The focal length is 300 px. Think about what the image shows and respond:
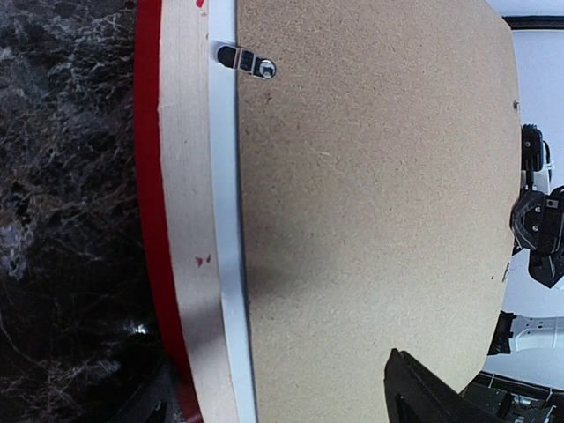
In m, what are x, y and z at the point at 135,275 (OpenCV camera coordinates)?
(-0.045, 0.020, 0.089)

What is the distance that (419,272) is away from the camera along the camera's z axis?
6.36 inches

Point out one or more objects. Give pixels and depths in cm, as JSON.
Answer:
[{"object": "metal turn clip", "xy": [246, 62], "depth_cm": 9.2}, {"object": "white mat strip", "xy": [228, 228], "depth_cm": 9.7}]

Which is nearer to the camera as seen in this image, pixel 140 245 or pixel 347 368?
pixel 140 245

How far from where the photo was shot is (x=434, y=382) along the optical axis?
6.6cm

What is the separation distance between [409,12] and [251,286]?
0.554ft

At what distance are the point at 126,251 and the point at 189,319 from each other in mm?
29

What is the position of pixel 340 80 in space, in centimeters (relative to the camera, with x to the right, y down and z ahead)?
(2.8, -5.5, 11.6)

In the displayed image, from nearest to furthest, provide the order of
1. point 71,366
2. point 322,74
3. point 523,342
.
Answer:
point 71,366 < point 322,74 < point 523,342

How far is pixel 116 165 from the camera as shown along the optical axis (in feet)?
0.266

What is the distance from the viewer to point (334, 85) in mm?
114

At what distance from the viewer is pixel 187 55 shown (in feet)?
0.253

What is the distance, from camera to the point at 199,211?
0.085 m

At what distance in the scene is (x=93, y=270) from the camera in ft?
0.259

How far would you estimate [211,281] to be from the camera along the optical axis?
9.0 cm

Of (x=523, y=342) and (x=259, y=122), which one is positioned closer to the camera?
(x=259, y=122)

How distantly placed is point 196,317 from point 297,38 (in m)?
0.105

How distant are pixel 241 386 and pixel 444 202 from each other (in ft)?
0.500
